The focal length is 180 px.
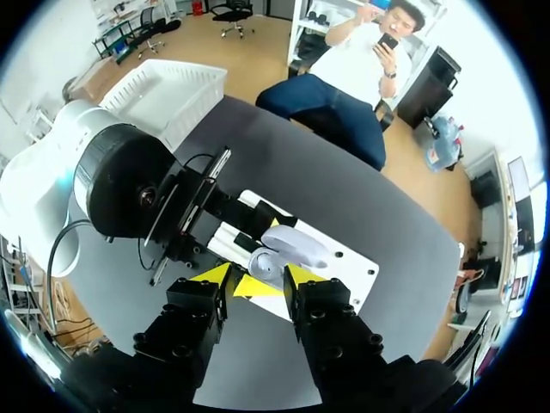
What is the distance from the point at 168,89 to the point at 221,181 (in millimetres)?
365

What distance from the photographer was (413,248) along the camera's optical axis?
11.96 inches

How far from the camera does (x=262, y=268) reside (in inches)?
4.71

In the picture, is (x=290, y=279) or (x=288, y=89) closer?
(x=290, y=279)

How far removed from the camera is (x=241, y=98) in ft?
4.610

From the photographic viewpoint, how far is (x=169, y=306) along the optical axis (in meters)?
0.065

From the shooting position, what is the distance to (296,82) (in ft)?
2.366

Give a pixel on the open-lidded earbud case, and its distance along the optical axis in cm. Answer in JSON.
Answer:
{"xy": [291, 248], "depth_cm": 11.0}

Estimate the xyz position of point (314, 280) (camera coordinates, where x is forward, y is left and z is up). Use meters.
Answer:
(0.089, -0.027, -0.043)

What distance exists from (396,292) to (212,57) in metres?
2.512

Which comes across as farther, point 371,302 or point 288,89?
point 288,89

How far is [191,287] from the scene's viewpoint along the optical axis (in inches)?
2.88

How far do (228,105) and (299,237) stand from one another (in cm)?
38.6

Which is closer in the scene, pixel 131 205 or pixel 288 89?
pixel 131 205

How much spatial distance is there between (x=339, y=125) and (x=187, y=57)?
219.4 cm

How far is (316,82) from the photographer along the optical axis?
0.730 meters

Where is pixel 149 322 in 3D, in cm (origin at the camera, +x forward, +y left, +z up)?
(23.8, 22.3, -23.5)

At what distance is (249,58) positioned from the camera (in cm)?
161.3
